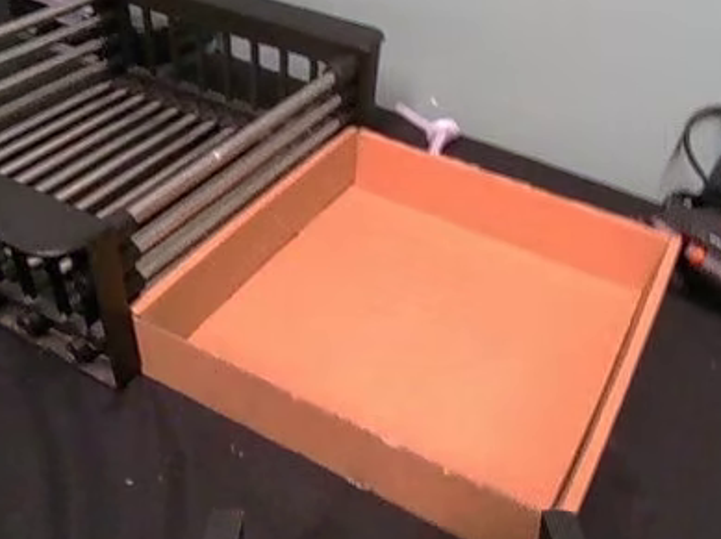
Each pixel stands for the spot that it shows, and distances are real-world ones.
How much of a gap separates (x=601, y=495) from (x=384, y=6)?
376 mm

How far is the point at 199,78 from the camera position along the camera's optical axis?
51.1cm

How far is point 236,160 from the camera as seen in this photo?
0.40 meters

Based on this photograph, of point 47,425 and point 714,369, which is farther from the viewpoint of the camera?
point 714,369

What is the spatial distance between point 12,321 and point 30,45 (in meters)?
0.20

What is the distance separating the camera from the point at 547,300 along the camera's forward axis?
0.40 metres

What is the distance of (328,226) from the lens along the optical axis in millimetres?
437

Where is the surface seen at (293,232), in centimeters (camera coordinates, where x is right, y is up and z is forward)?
(-3.8, 2.1, 42.2)

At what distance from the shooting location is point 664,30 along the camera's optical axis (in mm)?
440

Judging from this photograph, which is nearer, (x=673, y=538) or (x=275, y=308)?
(x=673, y=538)

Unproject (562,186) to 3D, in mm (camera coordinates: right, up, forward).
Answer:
(135, 55, 491)

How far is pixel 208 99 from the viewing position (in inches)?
20.26

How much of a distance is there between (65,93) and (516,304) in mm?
344

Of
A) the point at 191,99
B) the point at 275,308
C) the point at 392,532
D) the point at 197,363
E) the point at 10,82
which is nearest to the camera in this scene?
the point at 392,532

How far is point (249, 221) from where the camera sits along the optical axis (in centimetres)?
37.5

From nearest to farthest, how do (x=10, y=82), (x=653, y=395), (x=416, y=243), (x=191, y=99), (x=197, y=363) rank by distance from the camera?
(x=197, y=363)
(x=653, y=395)
(x=416, y=243)
(x=10, y=82)
(x=191, y=99)

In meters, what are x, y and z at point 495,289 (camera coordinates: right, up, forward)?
(0.074, -0.012, 0.400)

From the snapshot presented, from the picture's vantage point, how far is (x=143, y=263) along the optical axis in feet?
1.07

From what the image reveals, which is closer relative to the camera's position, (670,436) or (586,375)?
(670,436)

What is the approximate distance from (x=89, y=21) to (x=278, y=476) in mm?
356

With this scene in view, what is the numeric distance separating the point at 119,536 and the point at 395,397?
0.434 feet

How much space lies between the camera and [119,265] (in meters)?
0.30

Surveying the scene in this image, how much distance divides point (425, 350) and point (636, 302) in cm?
12.8
